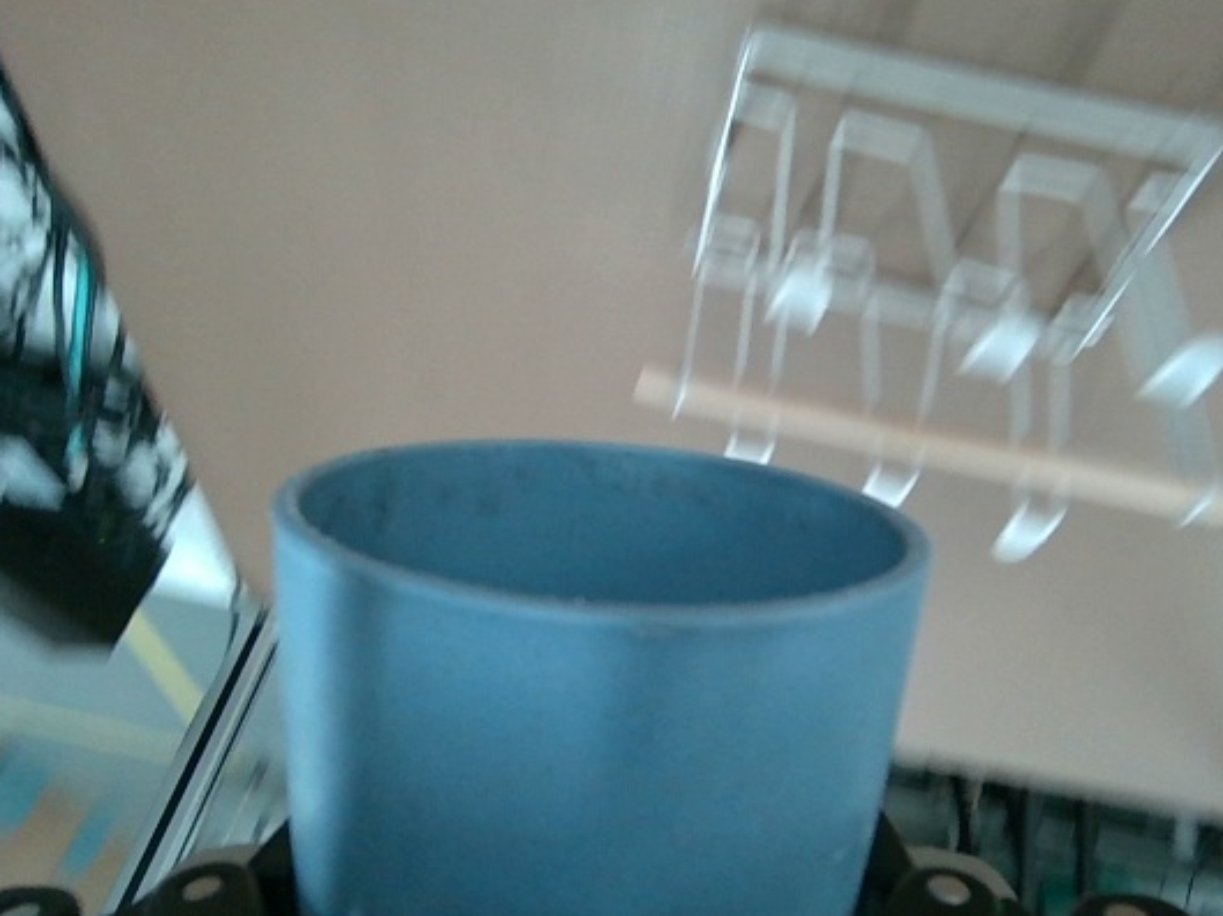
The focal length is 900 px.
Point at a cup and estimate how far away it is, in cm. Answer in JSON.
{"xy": [599, 720], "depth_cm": 9.7}
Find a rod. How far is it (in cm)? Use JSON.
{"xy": [928, 440], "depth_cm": 35.8}
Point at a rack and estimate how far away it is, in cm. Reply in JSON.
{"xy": [960, 260], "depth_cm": 49.7}
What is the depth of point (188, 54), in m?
0.474
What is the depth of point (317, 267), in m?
0.578
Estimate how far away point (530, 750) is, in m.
0.099
